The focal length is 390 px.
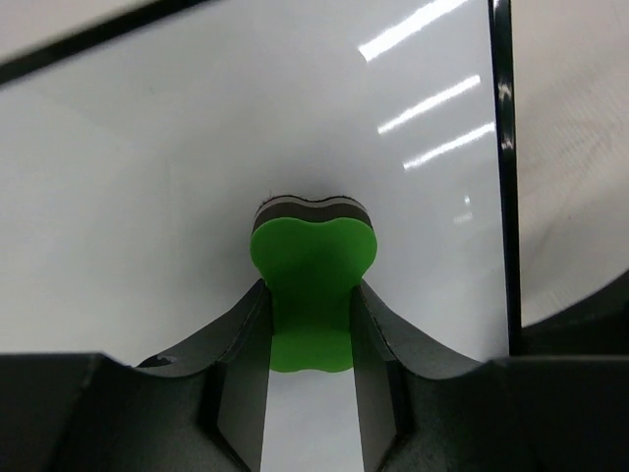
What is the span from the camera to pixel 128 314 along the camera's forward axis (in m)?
0.15

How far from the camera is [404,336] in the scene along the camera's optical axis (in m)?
0.09

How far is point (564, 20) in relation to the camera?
0.789ft

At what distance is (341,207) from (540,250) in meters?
0.19

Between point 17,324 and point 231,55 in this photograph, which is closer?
point 231,55

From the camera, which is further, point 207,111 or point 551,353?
point 551,353

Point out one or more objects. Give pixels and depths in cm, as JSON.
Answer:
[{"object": "whiteboard", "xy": [198, 147], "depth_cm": 12.3}, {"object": "green eraser", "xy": [313, 266], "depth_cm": 12.5}]

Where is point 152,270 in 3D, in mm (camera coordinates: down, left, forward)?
(8, 57, 143)

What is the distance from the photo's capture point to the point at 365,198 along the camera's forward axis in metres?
0.14

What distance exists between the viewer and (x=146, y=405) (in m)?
0.04

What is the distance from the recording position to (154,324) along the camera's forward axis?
0.15 m

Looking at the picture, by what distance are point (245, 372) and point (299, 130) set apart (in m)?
0.07

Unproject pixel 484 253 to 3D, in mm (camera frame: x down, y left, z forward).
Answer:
(2, -73, 159)

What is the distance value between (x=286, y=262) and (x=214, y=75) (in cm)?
6.0

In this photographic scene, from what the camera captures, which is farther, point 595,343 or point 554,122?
point 554,122

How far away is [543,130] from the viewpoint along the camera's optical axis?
9.67 inches

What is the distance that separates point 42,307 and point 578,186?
0.30m

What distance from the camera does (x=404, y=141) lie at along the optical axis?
0.13m
